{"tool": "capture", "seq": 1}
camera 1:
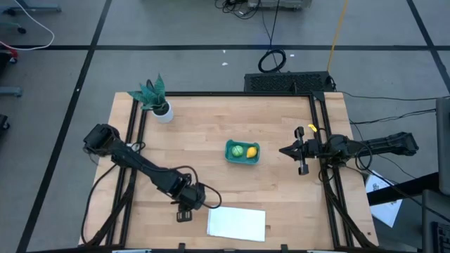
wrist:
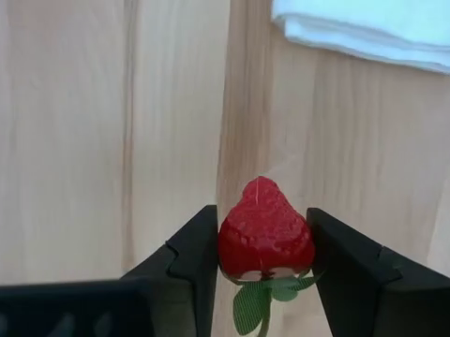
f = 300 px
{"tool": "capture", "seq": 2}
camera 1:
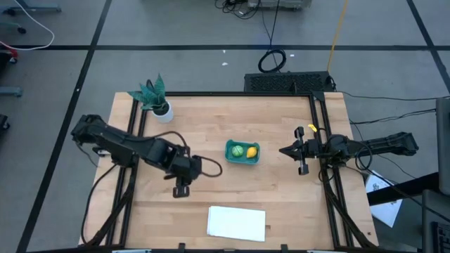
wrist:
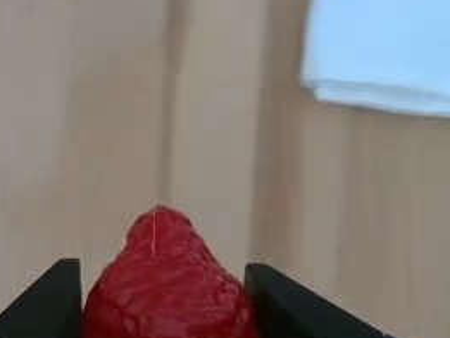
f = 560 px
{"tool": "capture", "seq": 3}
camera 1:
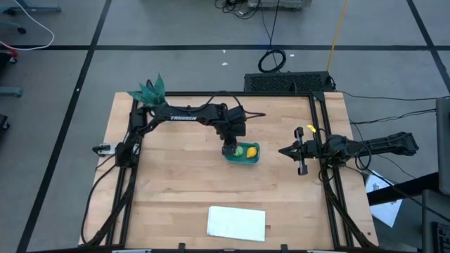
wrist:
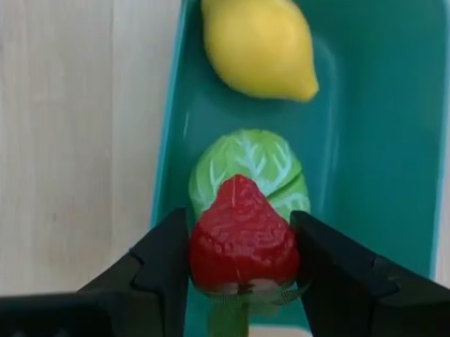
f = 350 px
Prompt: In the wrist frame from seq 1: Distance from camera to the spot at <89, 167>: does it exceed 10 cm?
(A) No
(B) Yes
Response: B

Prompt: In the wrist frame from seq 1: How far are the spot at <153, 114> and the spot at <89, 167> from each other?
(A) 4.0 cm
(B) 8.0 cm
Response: A

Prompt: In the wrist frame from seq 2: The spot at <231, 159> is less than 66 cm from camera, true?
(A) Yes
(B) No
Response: A

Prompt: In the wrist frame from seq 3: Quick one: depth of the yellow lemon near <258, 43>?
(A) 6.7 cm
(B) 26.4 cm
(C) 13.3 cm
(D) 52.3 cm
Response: C

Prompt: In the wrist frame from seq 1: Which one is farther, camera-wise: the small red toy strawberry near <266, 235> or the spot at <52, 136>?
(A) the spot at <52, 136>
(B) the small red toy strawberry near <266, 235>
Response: A

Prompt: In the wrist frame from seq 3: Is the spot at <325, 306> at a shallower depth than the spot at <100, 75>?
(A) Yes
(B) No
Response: A

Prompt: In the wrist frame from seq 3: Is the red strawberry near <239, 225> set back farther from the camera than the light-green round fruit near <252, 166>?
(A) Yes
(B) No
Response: B

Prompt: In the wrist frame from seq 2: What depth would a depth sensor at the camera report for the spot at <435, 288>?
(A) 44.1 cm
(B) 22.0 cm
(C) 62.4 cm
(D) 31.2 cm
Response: D

